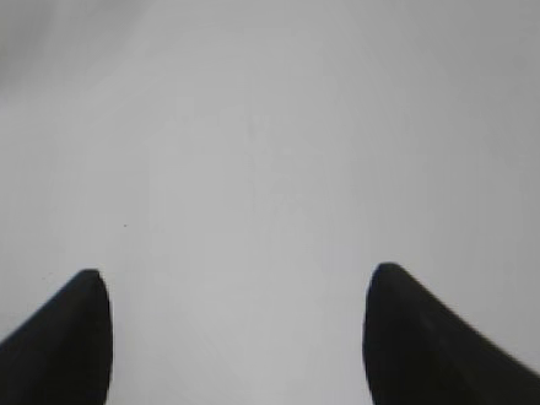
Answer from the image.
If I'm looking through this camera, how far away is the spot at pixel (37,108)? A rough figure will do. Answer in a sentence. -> The spot at pixel (37,108) is at a depth of 43 cm.
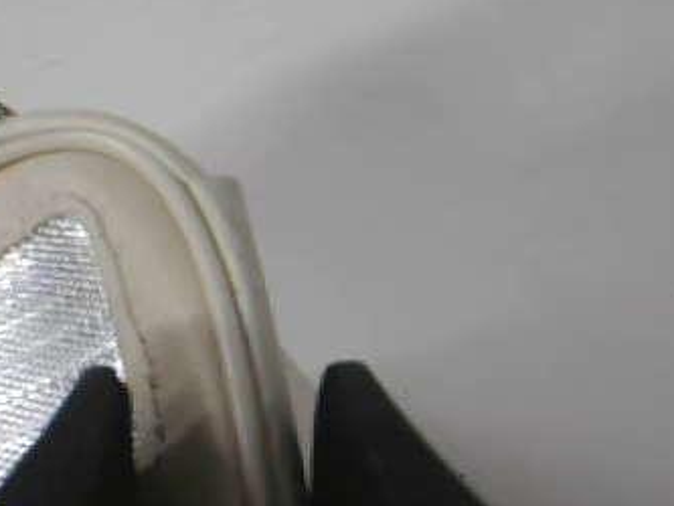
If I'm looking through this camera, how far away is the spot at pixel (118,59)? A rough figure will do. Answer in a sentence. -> The spot at pixel (118,59) is at a depth of 30 cm.
